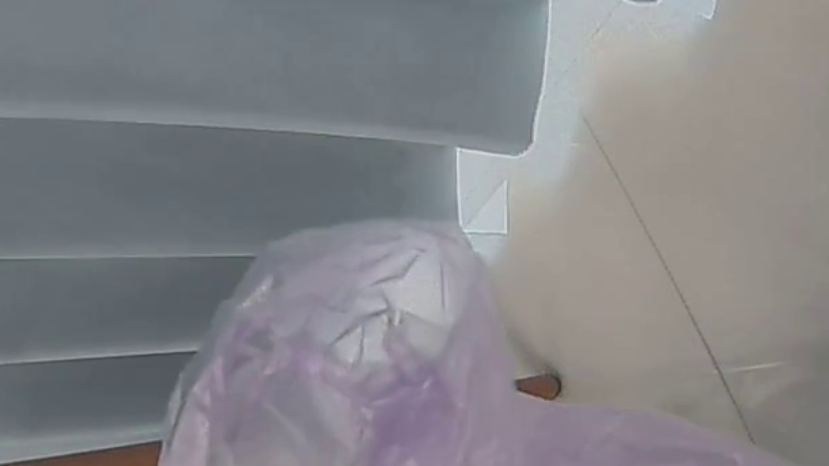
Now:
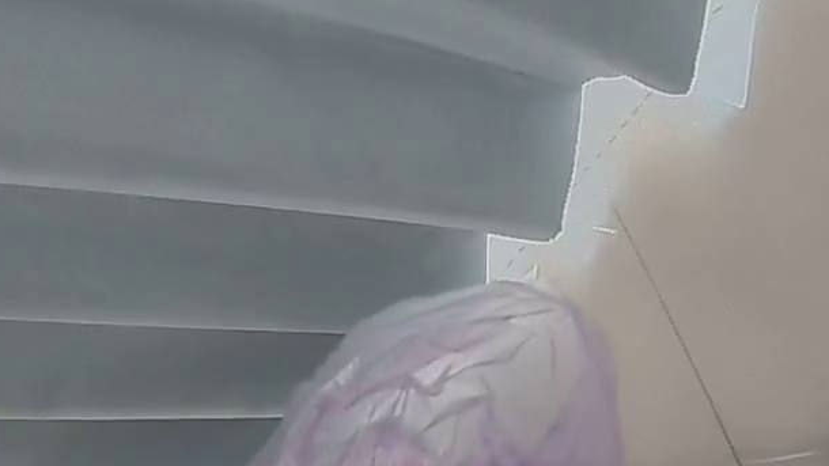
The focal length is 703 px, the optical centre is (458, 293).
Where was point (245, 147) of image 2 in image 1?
[213, 67]
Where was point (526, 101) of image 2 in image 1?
[494, 13]
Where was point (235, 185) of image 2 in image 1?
[205, 106]
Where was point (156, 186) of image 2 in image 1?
[125, 111]
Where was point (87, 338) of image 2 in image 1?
[58, 275]
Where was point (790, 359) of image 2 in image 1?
[764, 262]
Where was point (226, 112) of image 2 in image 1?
[192, 31]
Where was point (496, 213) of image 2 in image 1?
[466, 127]
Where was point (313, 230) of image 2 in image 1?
[282, 152]
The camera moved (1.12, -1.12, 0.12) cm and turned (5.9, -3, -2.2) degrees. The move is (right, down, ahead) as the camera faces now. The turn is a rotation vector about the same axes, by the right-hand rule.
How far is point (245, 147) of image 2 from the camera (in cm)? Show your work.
Same point in image 1: (213, 67)
Lens distortion: too large to triangulate
Depth: about 51.6 cm
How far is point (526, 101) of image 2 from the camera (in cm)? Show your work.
Same point in image 1: (494, 13)
Lens distortion: too large to triangulate
Depth: about 63.7 cm
